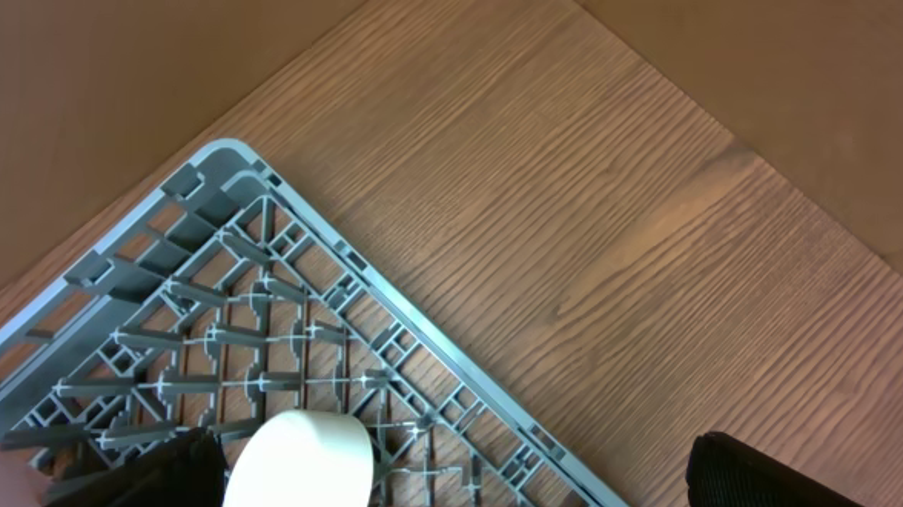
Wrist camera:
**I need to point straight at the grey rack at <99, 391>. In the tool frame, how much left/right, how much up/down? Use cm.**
left by 28.9 cm, down by 18.0 cm

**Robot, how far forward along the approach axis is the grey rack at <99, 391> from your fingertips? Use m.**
0.250 m

